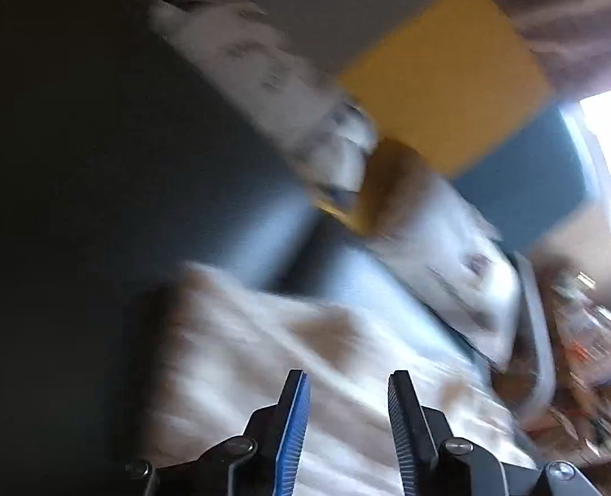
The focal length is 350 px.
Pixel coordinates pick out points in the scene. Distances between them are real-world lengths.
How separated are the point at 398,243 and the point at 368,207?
10.8 centimetres

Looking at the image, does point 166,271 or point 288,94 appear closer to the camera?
point 166,271

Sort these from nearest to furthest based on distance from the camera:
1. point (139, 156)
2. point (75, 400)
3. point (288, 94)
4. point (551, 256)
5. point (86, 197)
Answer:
1. point (75, 400)
2. point (86, 197)
3. point (139, 156)
4. point (288, 94)
5. point (551, 256)

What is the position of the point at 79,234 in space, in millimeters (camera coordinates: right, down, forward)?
(-101, -9, 132)

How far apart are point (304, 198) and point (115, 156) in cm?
14.3

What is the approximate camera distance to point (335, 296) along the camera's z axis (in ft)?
0.753

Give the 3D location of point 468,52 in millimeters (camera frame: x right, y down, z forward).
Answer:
(357, -471, 653)

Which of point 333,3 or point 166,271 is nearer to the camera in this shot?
point 166,271

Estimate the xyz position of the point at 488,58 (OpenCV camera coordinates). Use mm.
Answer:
(409, -467, 653)

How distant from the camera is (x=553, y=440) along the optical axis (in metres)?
1.309

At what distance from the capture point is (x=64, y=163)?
139 millimetres

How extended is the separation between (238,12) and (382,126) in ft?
1.413

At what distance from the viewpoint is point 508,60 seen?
0.646 m

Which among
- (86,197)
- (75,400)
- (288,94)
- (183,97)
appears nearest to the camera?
(75,400)

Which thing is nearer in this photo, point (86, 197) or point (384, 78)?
point (86, 197)

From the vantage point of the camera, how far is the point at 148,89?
20.2 centimetres

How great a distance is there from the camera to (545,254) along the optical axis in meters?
1.163

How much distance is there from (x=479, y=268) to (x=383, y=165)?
0.329m

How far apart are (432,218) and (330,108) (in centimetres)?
30.8

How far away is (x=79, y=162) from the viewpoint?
5.74 inches

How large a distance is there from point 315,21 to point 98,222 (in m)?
0.737

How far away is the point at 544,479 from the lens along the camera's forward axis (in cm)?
5.2

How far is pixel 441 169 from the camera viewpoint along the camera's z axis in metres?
0.812
